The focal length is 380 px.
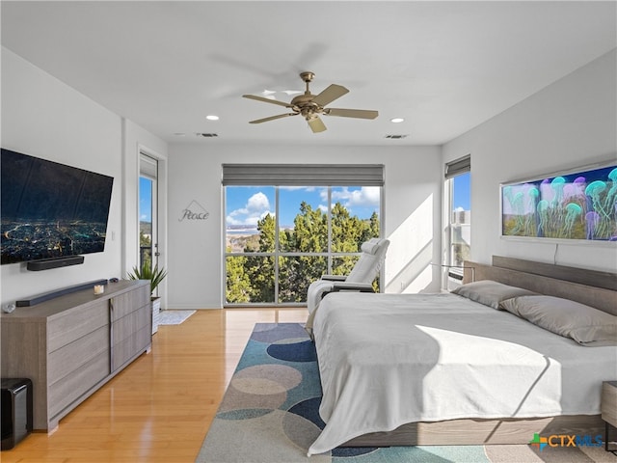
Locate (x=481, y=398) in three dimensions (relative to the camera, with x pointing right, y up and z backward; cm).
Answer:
(94, -90, -204)

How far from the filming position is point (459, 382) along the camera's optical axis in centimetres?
203

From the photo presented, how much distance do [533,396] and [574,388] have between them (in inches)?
9.0

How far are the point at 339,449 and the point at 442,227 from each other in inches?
170

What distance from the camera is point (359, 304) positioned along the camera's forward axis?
10.4ft

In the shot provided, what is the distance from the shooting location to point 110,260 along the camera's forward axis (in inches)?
154

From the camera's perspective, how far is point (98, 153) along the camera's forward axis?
147 inches

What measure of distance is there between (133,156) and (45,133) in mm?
1483

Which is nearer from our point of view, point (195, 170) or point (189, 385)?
point (189, 385)

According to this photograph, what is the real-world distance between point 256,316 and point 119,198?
7.62 ft

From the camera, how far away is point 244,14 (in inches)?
84.0

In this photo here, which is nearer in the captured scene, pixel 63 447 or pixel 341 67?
pixel 63 447

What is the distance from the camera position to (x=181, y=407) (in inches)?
103

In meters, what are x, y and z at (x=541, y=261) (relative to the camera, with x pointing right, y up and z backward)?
(2.06, -0.27, -3.33)

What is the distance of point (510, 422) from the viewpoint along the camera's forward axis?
6.92ft

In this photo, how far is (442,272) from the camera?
582 cm

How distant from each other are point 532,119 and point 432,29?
1.78 metres

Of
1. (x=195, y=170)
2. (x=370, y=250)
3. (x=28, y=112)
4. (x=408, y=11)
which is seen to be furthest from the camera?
(x=195, y=170)

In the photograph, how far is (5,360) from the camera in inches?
89.4

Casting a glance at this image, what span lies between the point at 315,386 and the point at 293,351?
83cm

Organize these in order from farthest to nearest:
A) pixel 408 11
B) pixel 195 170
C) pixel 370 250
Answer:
pixel 195 170, pixel 370 250, pixel 408 11

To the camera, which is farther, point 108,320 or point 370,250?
point 370,250

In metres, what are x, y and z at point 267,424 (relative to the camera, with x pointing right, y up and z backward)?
(-0.26, -1.21, -2.36)
